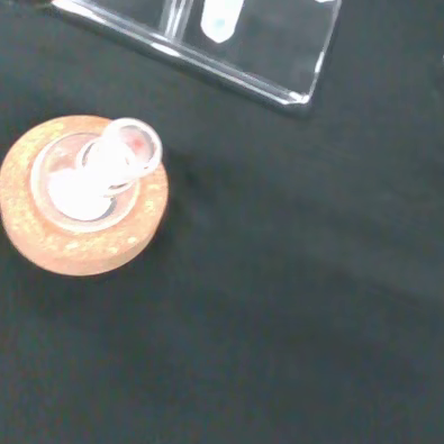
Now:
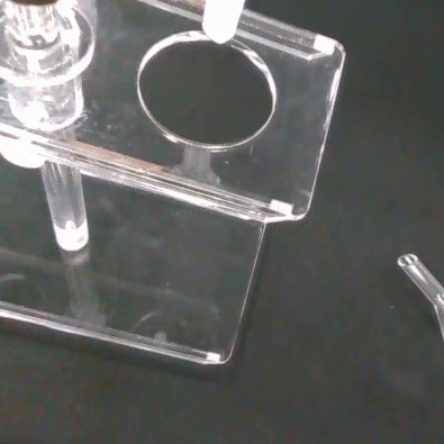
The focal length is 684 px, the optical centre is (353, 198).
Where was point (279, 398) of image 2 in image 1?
[345, 137]
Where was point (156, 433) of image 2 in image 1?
[249, 142]
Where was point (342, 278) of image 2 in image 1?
[397, 60]
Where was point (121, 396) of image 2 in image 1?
[221, 109]
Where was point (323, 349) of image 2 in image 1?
[380, 109]
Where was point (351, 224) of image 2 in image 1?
[406, 20]
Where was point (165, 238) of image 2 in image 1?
out of view
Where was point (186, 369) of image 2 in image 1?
[272, 101]
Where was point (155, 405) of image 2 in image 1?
[248, 121]
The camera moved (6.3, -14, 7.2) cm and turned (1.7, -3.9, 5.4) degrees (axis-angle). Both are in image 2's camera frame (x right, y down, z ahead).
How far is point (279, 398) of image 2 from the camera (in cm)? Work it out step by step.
Match in image 1: (345, 137)
Lens distortion: small
Without the rotation = (345, 137) rotated by (-1.7, 3.9, -5.4) degrees = (387, 156)
Disparity in y = 156 - 398 = -242 px
Pixels from centre = 156 - 198 = -42 px
Depth = (focal length · move down - pixels from centre · move ahead) / disparity = (684 · (-14) - (-42) · 7.2) / (-242) = (-9576 - (-302.4)) / (-242) = -9273.6 / (-242) = 38.3 cm
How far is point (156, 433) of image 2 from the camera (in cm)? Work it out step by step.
Match in image 1: (249, 142)
Lens distortion: small
Without the rotation = (249, 142) rotated by (-1.7, 3.9, -5.4) degrees = (293, 170)
Disparity in y = 170 - 433 = -263 px
Pixels from centre = 170 - 198 = -28 px
Depth = (focal length · move down - pixels from centre · move ahead) / disparity = (684 · (-14) - (-28) · 7.2) / (-263) = (-9576 - (-201.6)) / (-263) = -9374.4 / (-263) = 35.6 cm
